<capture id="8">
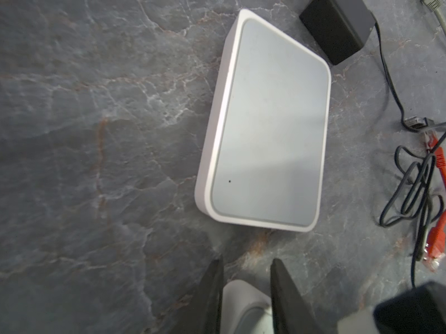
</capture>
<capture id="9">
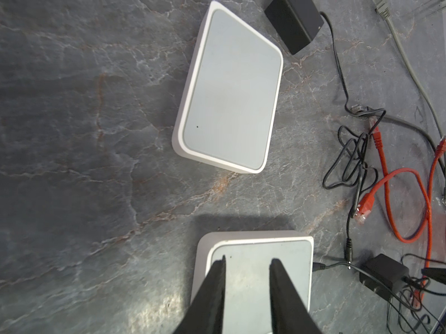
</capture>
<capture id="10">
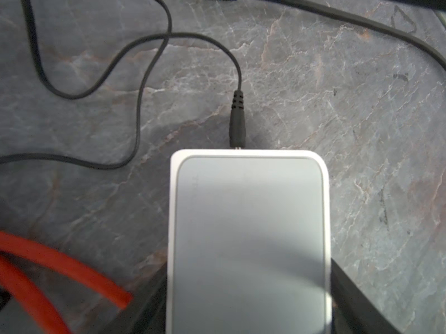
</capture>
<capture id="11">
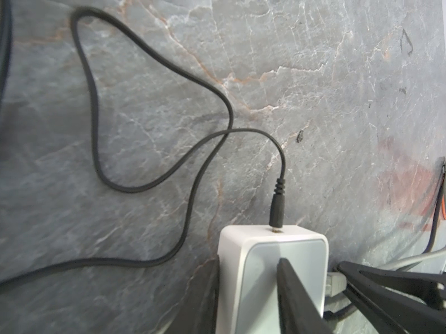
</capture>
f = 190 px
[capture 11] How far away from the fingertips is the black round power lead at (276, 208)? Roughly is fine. Around 4 centimetres
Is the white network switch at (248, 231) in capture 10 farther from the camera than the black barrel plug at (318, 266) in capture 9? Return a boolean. False
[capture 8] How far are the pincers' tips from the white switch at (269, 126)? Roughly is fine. Around 7 centimetres
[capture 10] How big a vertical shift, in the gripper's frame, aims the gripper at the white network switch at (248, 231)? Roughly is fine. 3 centimetres up
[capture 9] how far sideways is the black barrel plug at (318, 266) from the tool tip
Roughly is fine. 8 centimetres right
